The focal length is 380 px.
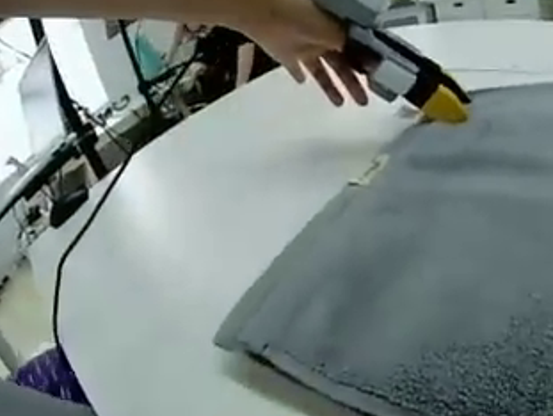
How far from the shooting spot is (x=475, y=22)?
0.887 meters

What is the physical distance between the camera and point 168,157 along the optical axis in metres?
0.621

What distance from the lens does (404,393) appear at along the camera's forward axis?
0.116m

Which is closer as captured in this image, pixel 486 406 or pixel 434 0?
pixel 486 406

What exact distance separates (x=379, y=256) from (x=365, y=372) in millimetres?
66

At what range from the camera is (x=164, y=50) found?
178.1cm

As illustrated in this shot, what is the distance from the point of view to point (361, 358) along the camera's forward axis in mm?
137

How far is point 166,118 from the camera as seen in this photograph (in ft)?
6.843

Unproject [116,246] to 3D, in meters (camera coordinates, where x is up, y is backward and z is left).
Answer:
(-0.035, -0.394, 0.182)

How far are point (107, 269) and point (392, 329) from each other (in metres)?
0.309

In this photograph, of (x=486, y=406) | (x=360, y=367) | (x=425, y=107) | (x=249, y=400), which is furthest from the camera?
(x=425, y=107)

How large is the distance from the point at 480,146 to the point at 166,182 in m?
0.399

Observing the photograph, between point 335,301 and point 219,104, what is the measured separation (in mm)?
771

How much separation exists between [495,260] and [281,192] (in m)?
0.202

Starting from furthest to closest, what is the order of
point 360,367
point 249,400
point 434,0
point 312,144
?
point 434,0, point 312,144, point 249,400, point 360,367

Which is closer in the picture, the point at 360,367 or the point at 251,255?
the point at 360,367

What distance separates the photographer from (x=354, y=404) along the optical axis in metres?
0.124

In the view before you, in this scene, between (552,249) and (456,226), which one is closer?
(552,249)

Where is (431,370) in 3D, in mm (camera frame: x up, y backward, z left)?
(-59, -118, -54)

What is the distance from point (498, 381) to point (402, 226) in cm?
10.4

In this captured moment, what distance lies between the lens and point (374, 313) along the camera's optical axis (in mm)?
153

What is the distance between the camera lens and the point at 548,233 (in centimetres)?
14.6

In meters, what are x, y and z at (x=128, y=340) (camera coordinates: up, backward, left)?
(-0.085, -0.242, 0.110)
